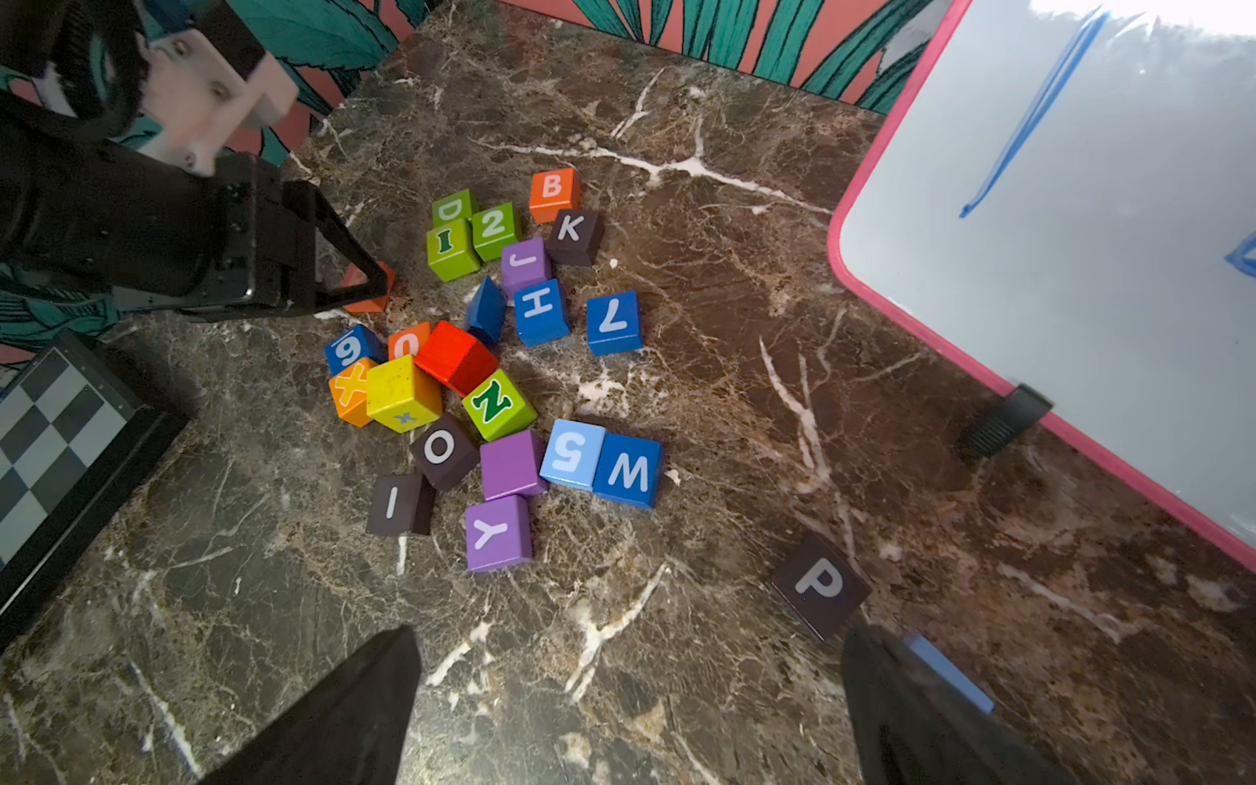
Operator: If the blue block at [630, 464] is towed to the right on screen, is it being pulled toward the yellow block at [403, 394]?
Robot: No
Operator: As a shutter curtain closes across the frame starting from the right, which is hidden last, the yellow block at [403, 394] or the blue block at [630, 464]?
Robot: The yellow block
